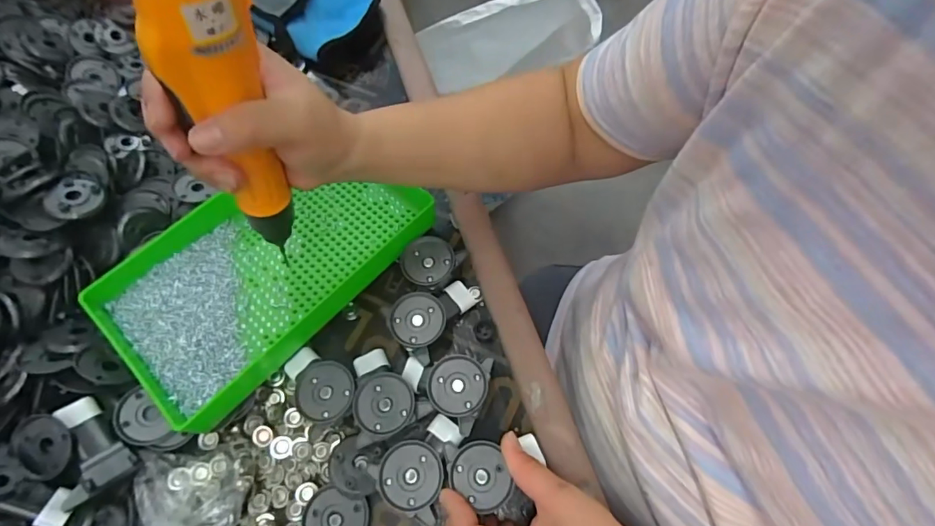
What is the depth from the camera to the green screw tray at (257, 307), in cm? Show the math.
Edge pixels: (154, 403), (429, 192)
True span parallel to the image plane: about 28.1 cm
Span in pixels = sqrt((429 - 154)^2 + (403 - 192)^2) = 347 px
Focal length: about 460 px
Depth = focal length * true span / span in pixels = 460 * 28.1 / 347 = 37.3 cm
